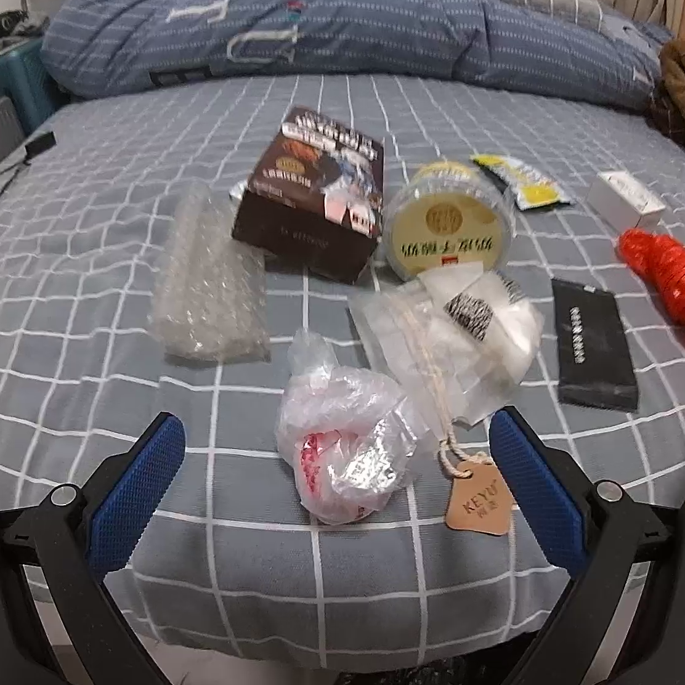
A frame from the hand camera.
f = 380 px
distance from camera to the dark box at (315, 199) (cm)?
It's 22.6 centimeters away.

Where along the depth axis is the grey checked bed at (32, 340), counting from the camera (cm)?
Around 22.4 centimeters.

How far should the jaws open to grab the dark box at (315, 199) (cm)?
roughly 8.9 centimeters

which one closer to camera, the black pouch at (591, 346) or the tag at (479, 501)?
Closer: the tag

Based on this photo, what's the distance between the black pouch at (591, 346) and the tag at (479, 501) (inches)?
Best guess: 5.4 inches.

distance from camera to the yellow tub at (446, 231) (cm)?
23.3 centimeters from the camera.

